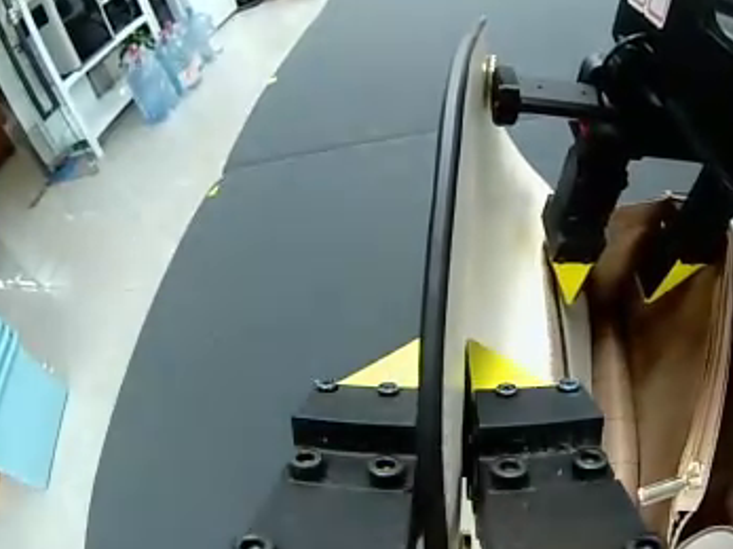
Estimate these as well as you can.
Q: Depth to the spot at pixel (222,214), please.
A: From the viewpoint of this photo, the spot at pixel (222,214) is 0.49 metres away.
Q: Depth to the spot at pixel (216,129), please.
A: From the viewpoint of this photo, the spot at pixel (216,129) is 2.54 metres away.
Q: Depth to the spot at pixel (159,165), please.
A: From the viewpoint of this photo, the spot at pixel (159,165) is 2.50 metres away.
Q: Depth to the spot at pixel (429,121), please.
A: From the viewpoint of this photo, the spot at pixel (429,121) is 0.48 metres away.
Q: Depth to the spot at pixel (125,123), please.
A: From the viewpoint of this photo, the spot at pixel (125,123) is 3.23 metres away.
